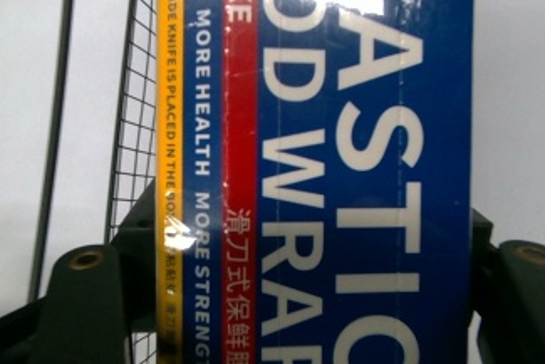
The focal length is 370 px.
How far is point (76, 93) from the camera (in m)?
0.278
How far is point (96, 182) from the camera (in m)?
0.265
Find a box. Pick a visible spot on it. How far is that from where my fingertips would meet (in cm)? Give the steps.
Where the fingertips would meet: at (286, 190), depth ≈ 11.2 cm
Box: at (314, 51), depth ≈ 5.0 cm
Ahead = object depth − fingertip depth = 5.0 − 11.2 = -6.2 cm
Right of the fingertips ≈ -0.1 cm
Down from the fingertips ≈ -2.4 cm
Total distance = √(ahead² + right² + down²) = √((-6.2)² + (-0.1)² + (-2.4)²) = 6.6 cm
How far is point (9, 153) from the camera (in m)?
0.292
